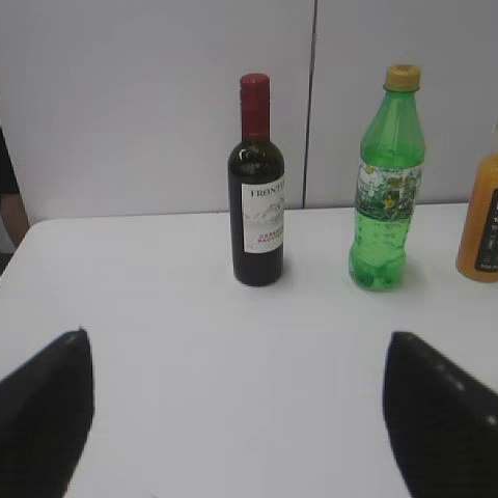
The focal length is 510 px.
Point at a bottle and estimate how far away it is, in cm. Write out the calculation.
Pixel: (256, 166)
Edges: (228, 180), (283, 180)
Size in pixels = 283 − 228 = 55 px
Physical size ≈ 5.4 cm
Depth = focal length × physical size ÷ size in pixels = 510 × 5.4 ÷ 55 = 50.1 cm
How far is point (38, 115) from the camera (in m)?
0.632
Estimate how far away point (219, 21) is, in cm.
57.6
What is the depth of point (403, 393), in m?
0.106
